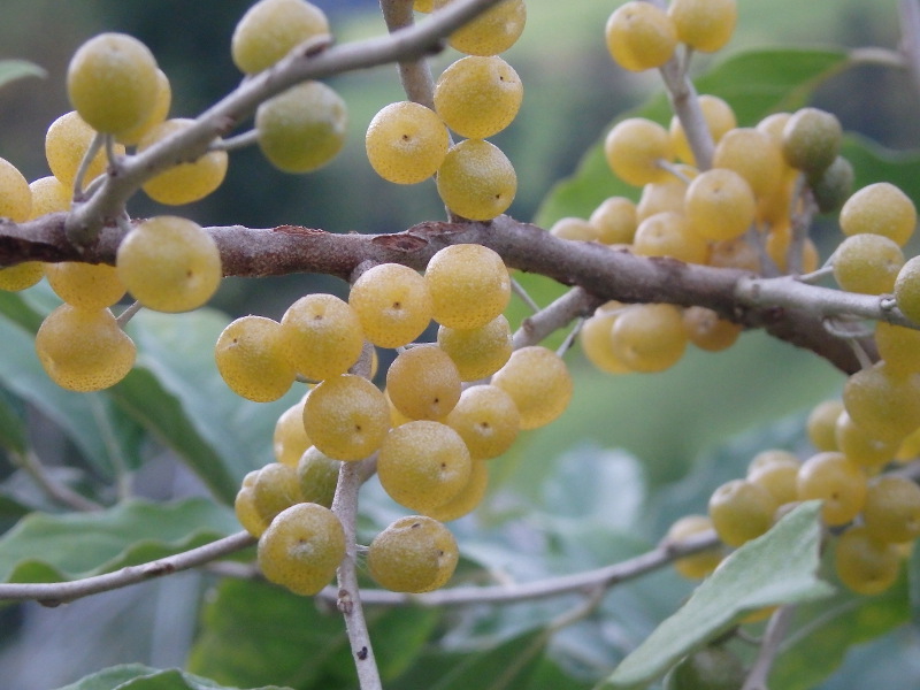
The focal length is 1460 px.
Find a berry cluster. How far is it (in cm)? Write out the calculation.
Position in the image: (398, 418)
Edge pixels: (260, 562), (508, 276)
Apparent size = sqrt((508 - 260)^2 + (562 - 276)^2) = 379 px
Actual size: about 2.8 cm
Distance from the camera = focal length * actual size / apparent size = 1460 * 2.8 / 379 = 10.8 cm
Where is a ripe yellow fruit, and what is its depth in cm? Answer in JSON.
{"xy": [169, 263], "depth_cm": 9.5}
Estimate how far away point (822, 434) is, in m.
0.153
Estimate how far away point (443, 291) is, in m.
0.108
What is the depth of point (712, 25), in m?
0.140
